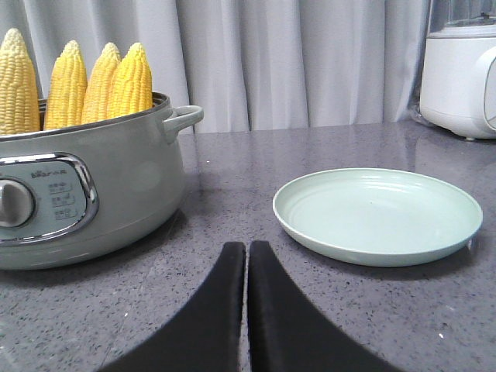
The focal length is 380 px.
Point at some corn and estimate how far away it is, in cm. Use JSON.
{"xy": [67, 84], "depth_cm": 47.2}
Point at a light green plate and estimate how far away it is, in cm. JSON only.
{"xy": [362, 216], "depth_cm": 40.9}
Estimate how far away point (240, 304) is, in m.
0.08
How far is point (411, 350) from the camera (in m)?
0.25
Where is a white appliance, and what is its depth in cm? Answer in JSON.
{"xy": [459, 75], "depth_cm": 61.8}
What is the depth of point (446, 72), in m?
0.64
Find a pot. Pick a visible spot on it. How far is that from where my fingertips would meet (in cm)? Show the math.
Where the fingertips would meet: at (248, 270), depth ~ 12.0 cm
Pot: at (87, 189), depth ~ 32.8 cm
Forward = object depth - fingertip depth = 32.8 - 12.0 = 20.8 cm
Right of the fingertips ~ -13.6 cm
Down from the fingertips ~ -1.8 cm
Straight-line distance = sqrt(forward**2 + right**2 + down**2) = sqrt(20.8**2 + (-13.6)**2 + (-1.8)**2) = 24.9 cm
